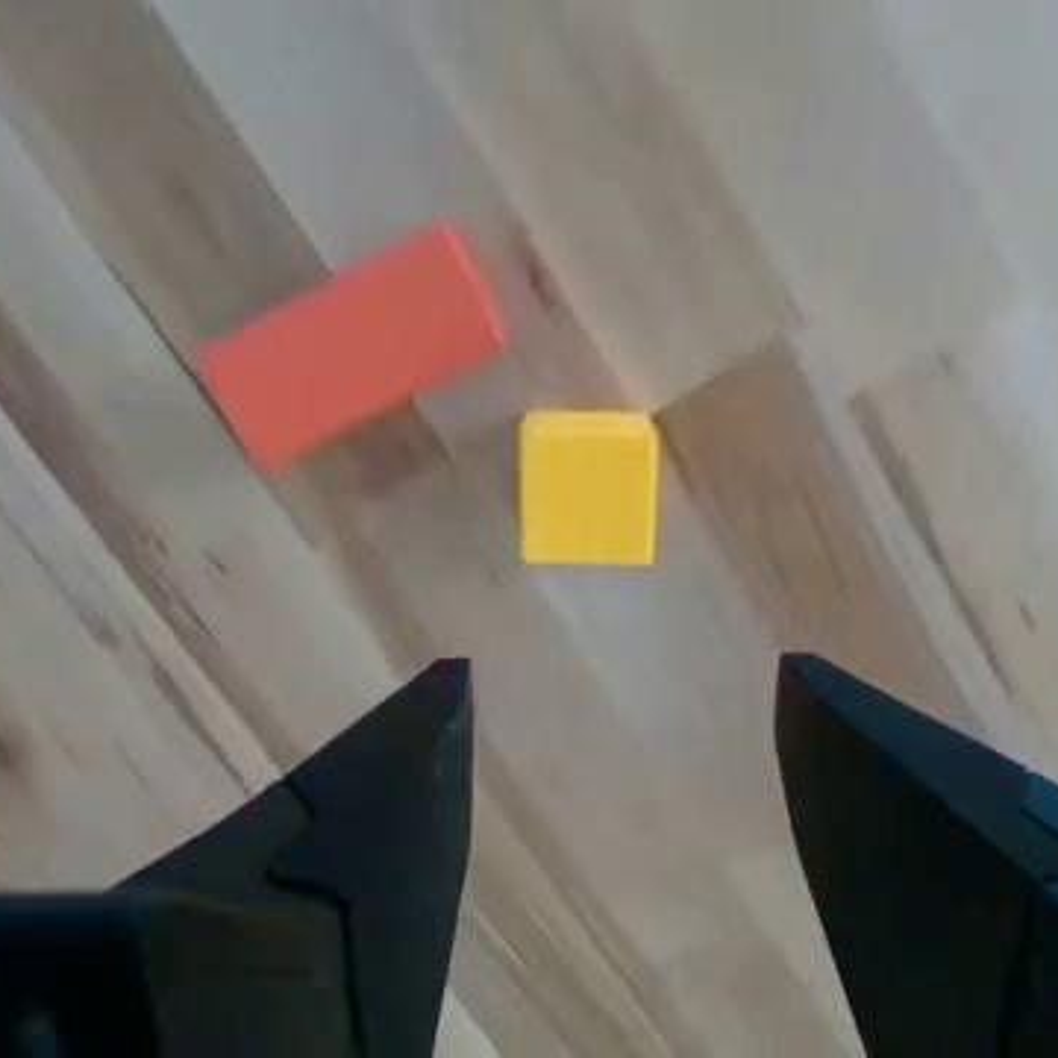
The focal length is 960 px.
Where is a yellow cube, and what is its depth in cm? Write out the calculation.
Location: (589, 483)
Opposite edges: (515, 487), (659, 487)
Apparent span = 659 − 515 = 144 px
Actual span ≈ 3.1 cm
Distance from the camera = focal length × actual span / apparent span = 960 × 3.1 / 144 = 20.7 cm
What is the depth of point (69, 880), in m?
0.27
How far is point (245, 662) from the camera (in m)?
0.25
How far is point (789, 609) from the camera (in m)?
0.24
